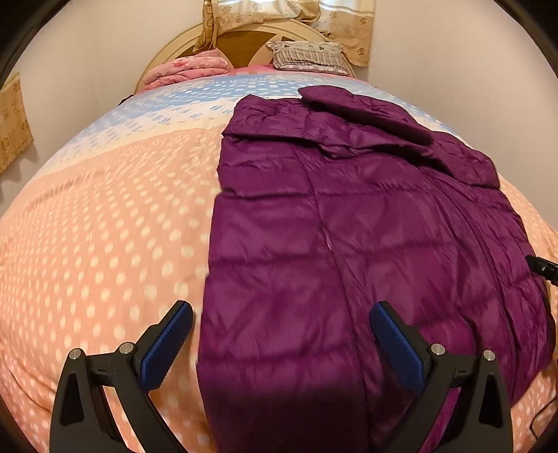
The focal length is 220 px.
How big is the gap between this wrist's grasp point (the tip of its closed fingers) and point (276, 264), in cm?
2.0

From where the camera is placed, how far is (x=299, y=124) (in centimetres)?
23.7

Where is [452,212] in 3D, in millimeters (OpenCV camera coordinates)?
(164, -27, 156)

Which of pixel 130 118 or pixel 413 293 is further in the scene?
pixel 130 118

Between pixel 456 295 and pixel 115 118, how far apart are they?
3.105 feet

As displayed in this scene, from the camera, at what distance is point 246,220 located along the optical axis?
15.4 cm

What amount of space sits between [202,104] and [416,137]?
0.483 meters

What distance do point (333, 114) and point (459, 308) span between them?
29.9 centimetres

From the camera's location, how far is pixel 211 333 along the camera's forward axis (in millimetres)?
104

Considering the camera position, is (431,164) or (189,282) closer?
(189,282)

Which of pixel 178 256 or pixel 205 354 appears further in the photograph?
pixel 178 256

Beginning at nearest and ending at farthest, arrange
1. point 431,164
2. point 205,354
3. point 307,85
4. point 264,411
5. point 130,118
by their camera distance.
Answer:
point 264,411
point 205,354
point 431,164
point 130,118
point 307,85

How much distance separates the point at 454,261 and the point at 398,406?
120 millimetres

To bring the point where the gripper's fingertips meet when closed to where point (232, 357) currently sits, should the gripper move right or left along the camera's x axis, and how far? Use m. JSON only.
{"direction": "left", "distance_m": 0.024}

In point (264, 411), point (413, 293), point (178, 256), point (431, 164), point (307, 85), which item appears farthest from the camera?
point (307, 85)

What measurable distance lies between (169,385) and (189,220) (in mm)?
125

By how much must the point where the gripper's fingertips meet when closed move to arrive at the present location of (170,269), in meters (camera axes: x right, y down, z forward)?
(-0.078, -0.014, 0.005)

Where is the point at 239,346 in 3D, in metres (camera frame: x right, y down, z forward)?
(-0.022, 0.054, 0.099)

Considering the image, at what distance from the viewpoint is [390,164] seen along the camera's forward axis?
200 mm

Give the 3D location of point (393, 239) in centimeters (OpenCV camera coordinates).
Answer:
(8.2, -0.1, 14.2)

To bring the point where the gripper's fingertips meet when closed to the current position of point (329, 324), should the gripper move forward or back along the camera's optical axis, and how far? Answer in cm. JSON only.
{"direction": "back", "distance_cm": 2.4}

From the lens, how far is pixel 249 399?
0.258 ft

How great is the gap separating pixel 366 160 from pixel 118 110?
104.4 cm

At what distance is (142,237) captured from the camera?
0.151 meters

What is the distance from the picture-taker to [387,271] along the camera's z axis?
0.412 feet

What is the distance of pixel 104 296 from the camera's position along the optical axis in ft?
0.370

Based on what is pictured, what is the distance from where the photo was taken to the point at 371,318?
0.103 metres
